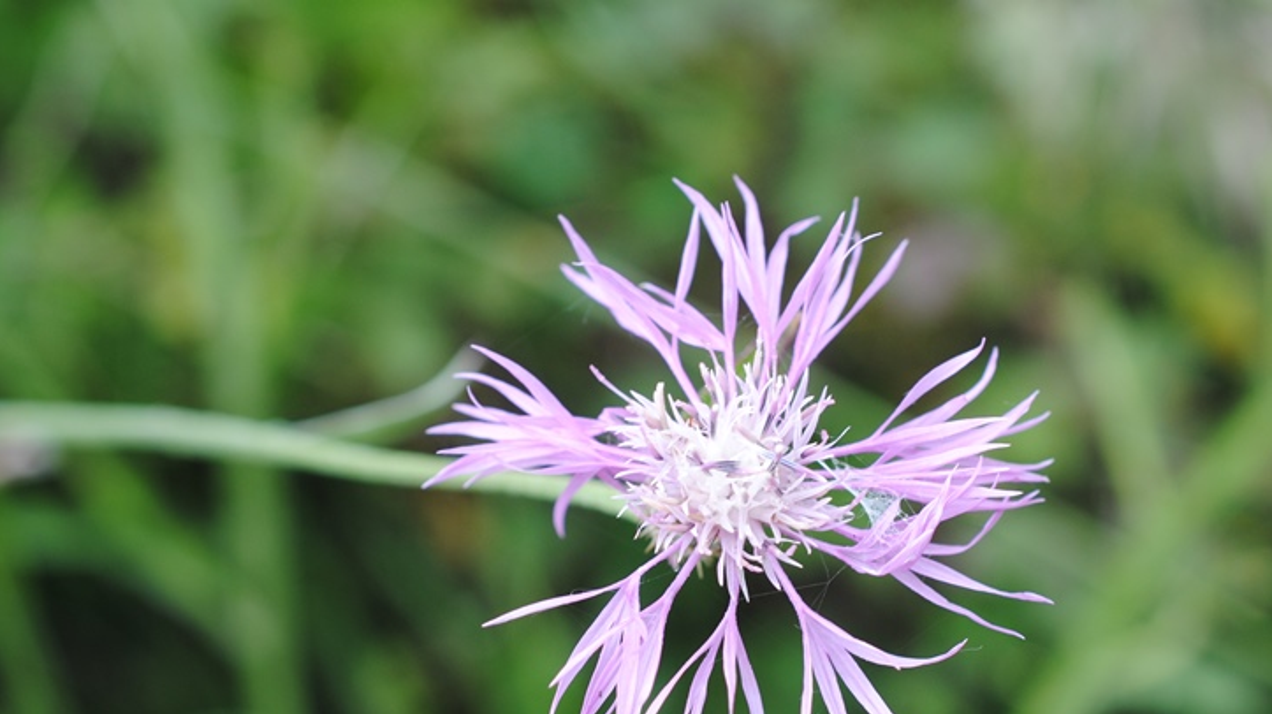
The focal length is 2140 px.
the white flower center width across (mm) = 15
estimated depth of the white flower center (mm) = 150
